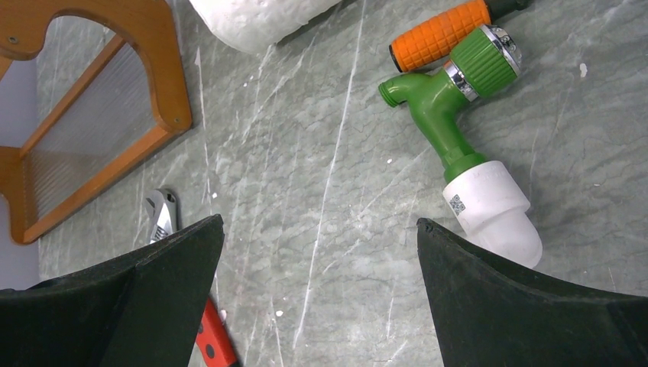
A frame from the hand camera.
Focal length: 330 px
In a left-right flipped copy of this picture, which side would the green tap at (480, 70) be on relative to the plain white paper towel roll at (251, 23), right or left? left
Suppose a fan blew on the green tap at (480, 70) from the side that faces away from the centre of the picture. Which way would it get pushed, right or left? left
